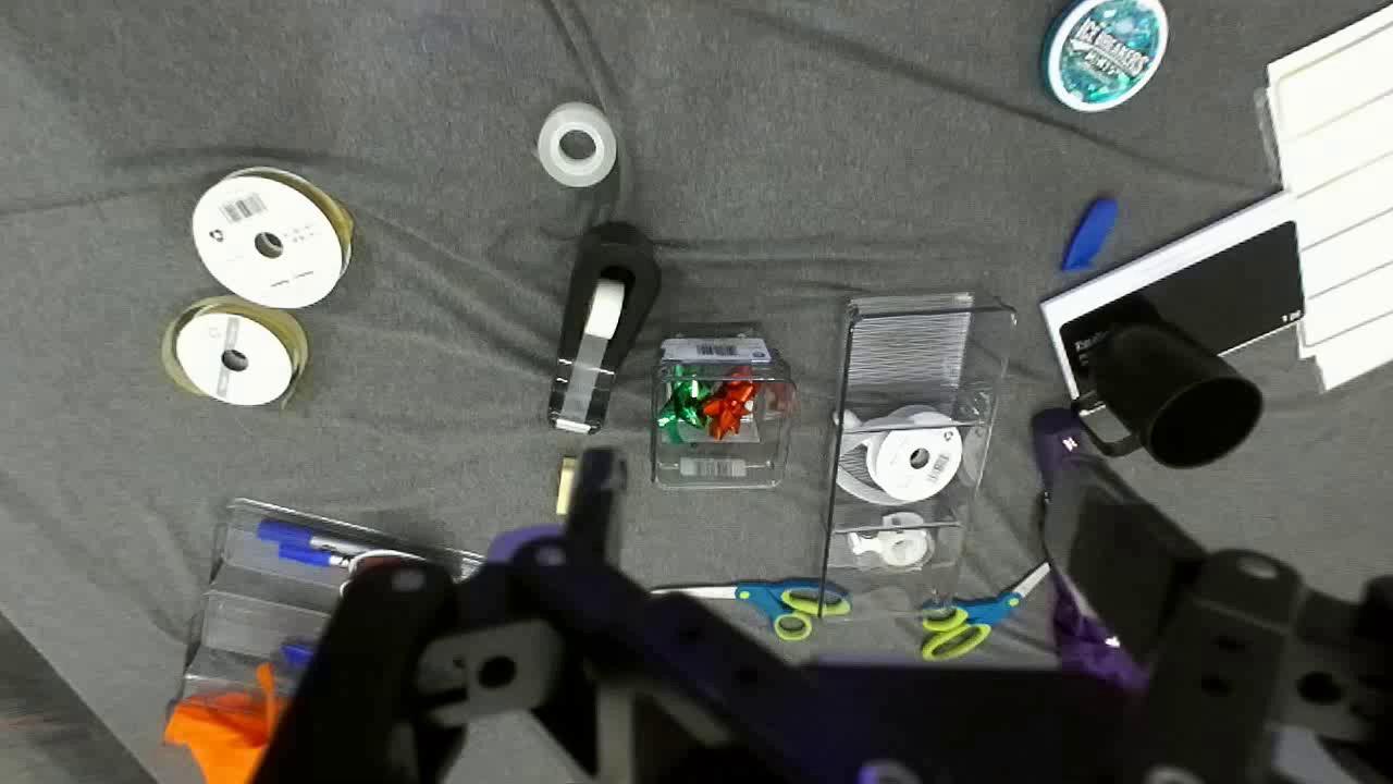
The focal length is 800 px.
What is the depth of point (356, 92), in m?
0.534
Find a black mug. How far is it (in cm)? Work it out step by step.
Location: (1187, 406)
Opposite edges: (1159, 462), (1187, 337)
Span in the image = sqrt((1187 - 1159)^2 + (462 - 337)^2) = 128 px
Actual span: about 9.7 cm
Depth = focal length * actual span / span in the image = 800 * 9.7 / 128 = 60.6 cm
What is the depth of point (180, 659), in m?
0.821
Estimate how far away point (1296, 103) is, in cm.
57.8
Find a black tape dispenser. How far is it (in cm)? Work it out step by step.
Location: (616, 279)
Opposite edges: (581, 433), (628, 225)
Span in the image = sqrt((628 - 581)^2 + (433 - 225)^2) = 213 px
Actual span: about 16.3 cm
Depth = focal length * actual span / span in the image = 800 * 16.3 / 213 = 61.2 cm
